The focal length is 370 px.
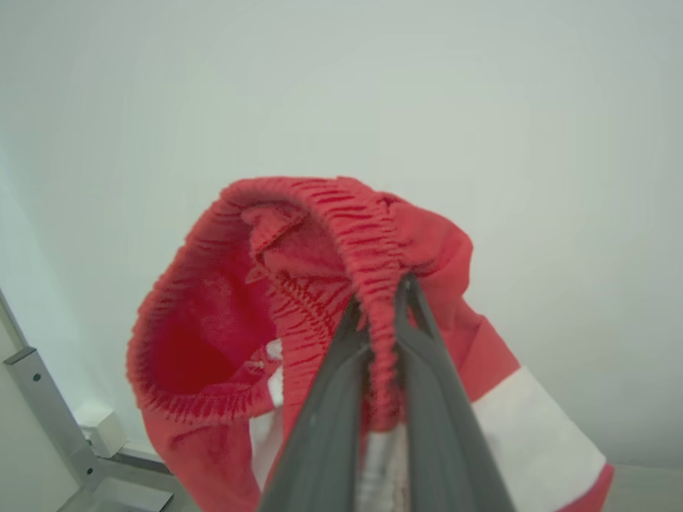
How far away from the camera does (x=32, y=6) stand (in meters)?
0.54

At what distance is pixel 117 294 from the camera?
663mm

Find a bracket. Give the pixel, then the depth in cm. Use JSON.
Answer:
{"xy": [47, 407], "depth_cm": 64.6}

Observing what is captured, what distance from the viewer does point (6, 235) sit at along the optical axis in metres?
0.63

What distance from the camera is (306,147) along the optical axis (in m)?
0.46

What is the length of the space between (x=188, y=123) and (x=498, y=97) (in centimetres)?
38.9

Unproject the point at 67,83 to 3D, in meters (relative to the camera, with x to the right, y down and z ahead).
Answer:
(-0.390, -0.247, 0.556)

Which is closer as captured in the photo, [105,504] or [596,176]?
[596,176]

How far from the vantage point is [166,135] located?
0.53 m

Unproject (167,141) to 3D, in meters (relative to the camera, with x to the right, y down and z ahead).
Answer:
(-0.236, -0.157, 0.528)

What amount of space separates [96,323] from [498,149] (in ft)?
2.40

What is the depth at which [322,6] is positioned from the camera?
40.0 cm

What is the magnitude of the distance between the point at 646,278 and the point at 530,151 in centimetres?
19.4

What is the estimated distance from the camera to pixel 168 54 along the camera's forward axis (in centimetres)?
48.5

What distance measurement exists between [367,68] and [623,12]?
0.817 feet

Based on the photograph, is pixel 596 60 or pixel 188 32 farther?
pixel 188 32

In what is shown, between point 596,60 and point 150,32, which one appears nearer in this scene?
point 596,60

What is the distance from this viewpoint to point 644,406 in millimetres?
403
